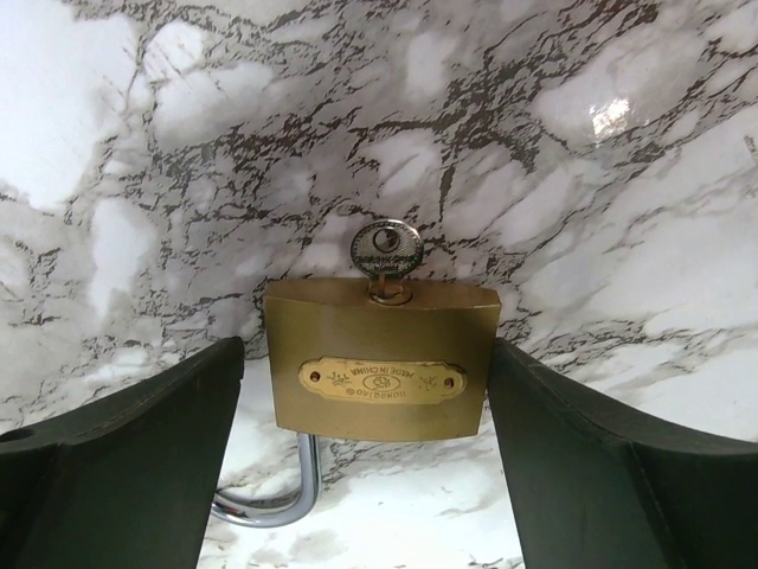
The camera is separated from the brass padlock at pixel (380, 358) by 13.1 centimetres.
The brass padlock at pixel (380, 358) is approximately 6.6 centimetres in width.
